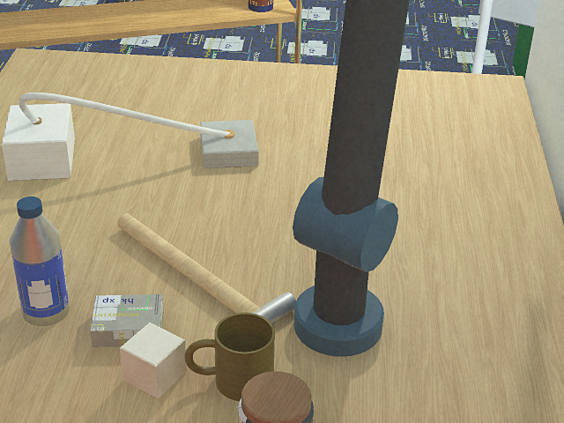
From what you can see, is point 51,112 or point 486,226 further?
point 51,112

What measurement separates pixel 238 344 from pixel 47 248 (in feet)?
0.877

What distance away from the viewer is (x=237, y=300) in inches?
50.66

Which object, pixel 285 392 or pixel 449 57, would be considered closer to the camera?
pixel 285 392

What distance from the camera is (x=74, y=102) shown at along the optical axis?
58.59 inches

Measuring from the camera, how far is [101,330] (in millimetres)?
1228

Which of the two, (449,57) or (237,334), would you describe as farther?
(449,57)

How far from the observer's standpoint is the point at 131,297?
1.281 meters

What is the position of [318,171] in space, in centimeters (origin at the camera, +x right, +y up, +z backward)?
(6.0, 6.6, -159.3)

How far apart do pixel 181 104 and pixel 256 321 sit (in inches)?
26.89

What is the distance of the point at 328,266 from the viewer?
1.188m

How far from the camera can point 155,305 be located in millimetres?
1269

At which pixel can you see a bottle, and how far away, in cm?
(38,265), 121.6 cm

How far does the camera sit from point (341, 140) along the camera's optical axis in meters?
1.100

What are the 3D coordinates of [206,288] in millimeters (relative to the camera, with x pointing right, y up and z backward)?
(-103, -105, -1321)

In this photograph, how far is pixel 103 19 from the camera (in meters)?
2.130

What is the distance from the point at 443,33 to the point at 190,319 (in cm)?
304.5

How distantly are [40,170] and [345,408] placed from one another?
0.667 meters

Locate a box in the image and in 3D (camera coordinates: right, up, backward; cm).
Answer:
(123,317), at (-20.4, -13.7, -124.8)
